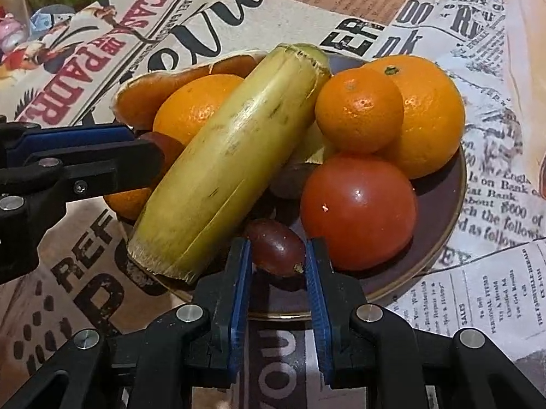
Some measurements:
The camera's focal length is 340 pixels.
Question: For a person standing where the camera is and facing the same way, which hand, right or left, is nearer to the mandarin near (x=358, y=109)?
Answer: right

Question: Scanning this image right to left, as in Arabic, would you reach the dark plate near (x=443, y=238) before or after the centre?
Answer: before

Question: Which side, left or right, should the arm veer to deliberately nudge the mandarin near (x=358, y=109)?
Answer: right

